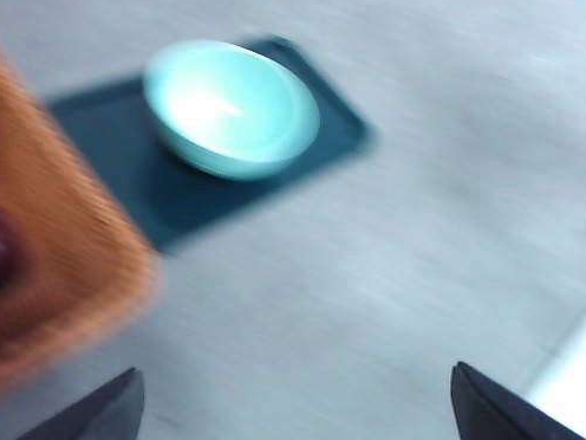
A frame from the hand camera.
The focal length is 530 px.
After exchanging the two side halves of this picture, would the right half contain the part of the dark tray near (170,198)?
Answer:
yes
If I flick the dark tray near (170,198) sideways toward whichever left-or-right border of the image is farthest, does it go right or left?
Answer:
right
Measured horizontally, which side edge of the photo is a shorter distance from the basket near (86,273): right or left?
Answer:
left
